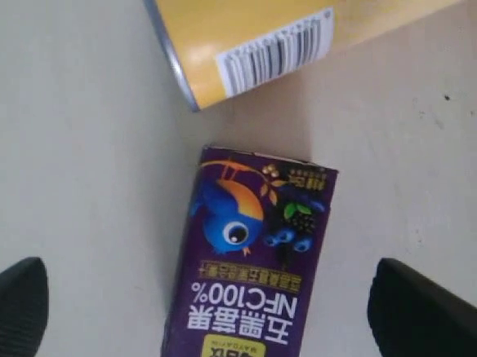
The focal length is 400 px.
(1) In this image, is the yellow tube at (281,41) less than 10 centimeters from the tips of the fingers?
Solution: yes
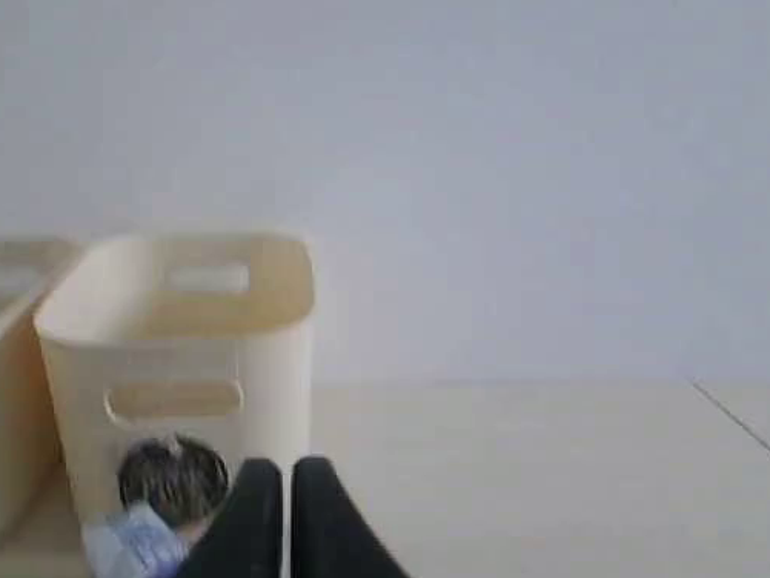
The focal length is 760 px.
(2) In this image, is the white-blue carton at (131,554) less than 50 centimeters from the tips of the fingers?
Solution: yes
